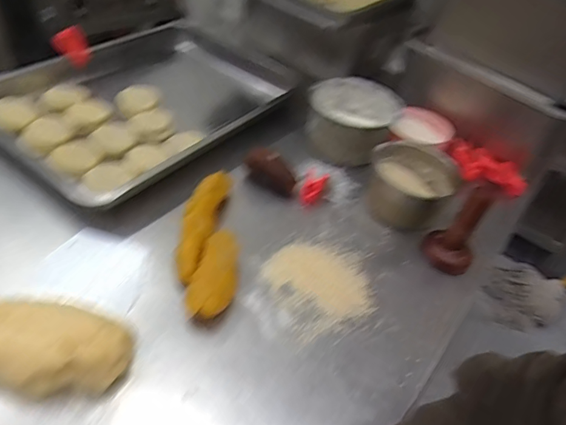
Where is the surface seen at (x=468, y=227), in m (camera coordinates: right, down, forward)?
(0.255, 0.021, 0.613)

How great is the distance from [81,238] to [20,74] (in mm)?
355

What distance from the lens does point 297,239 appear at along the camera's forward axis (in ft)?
2.008

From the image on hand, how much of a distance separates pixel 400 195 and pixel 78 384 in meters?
0.458

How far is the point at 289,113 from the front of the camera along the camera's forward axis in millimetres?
827

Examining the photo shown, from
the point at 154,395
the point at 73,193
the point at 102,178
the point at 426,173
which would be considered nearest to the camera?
the point at 154,395

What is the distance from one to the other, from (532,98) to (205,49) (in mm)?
624

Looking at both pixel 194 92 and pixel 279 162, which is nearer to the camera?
pixel 279 162

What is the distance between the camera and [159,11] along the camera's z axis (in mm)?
1761

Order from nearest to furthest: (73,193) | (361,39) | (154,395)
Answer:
(154,395) < (73,193) < (361,39)

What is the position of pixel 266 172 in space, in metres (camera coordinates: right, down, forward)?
(-0.024, -0.061, 0.667)

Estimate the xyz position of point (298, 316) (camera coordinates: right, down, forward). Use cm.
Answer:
(1.9, 12.4, 52.9)

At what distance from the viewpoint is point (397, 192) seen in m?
0.630

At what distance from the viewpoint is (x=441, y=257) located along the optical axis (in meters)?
0.627

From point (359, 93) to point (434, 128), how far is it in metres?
0.158

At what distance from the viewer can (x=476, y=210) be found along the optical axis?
0.602 meters

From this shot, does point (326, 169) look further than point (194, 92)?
No

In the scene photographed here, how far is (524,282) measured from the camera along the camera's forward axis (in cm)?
162.4

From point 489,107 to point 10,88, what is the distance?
856 mm

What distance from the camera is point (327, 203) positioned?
0.684 metres

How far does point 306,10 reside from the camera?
781 mm

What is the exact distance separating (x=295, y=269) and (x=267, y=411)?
0.176m

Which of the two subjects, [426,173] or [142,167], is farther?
[426,173]
